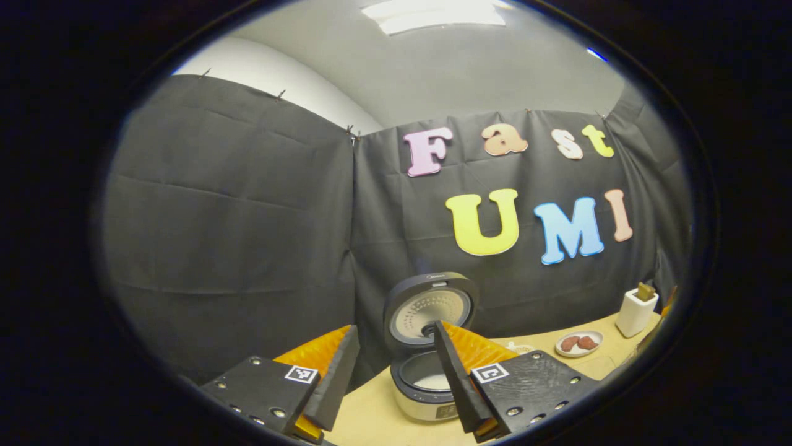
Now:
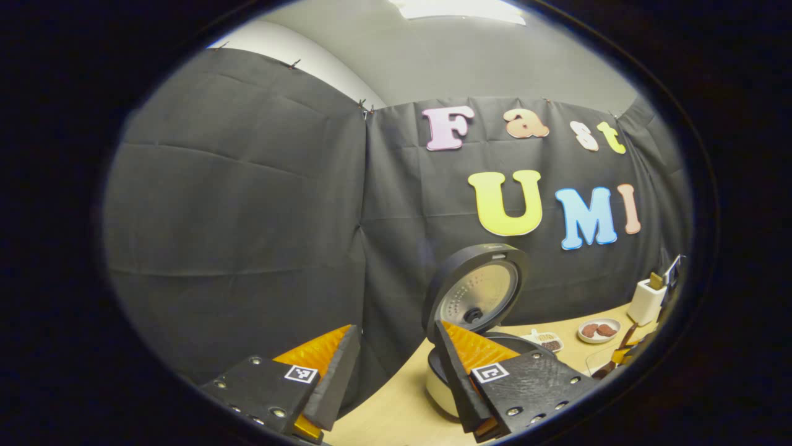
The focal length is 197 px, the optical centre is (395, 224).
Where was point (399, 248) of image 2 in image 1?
[384, 269]
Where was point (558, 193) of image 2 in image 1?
[537, 209]
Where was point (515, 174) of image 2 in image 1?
[491, 195]
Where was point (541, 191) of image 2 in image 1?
[518, 209]
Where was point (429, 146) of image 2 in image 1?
[410, 172]
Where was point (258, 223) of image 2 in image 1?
[259, 251]
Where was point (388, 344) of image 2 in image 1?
[377, 354]
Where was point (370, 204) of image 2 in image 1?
[358, 229]
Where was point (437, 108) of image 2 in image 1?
[417, 132]
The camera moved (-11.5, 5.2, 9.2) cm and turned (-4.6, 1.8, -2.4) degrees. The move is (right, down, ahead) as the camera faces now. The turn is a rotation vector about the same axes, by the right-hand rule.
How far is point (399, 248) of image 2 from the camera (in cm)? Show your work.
Same point in image 1: (384, 269)
Lens distortion: small
Without the rotation = (384, 269) rotated by (4.6, -1.8, 2.4) degrees = (376, 252)
Shift in x = 376 - 399 = -23 px
Pixels from centre = 376 - 395 = -19 px
Depth = (focal length * move right - pixels from centre * move ahead) / shift = (197 * (-11.5) - (-19) * 9.2) / (-23) = (-2265.5 - (-174.8)) / (-23) = -2090.7 / (-23) = 90.9 cm
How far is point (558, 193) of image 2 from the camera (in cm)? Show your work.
Same point in image 1: (537, 209)
Lens distortion: too large to triangulate
Depth by eye: about 69.6 cm
